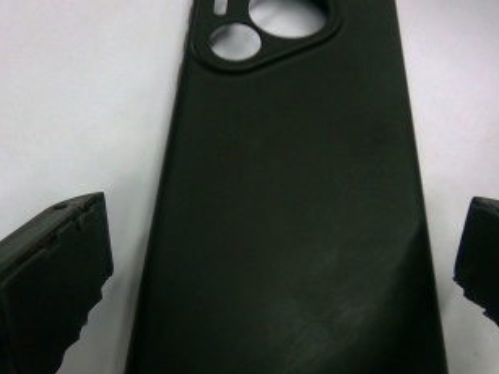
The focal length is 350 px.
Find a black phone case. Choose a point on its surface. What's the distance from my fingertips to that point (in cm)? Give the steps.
Where the fingertips would meet: at (280, 218), depth ≈ 11.4 cm
Black phone case: at (286, 300), depth ≈ 8.8 cm
Forward = object depth − fingertip depth = 8.8 − 11.4 = -2.6 cm
Right of the fingertips ≈ 0.0 cm
Down from the fingertips ≈ 1.9 cm
Distance = √(forward² + right² + down²) = √((-2.6)² + 0.0² + 1.9²) = 3.2 cm
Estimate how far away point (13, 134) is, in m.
0.115
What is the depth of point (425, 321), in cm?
8.8
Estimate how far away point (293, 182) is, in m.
0.101
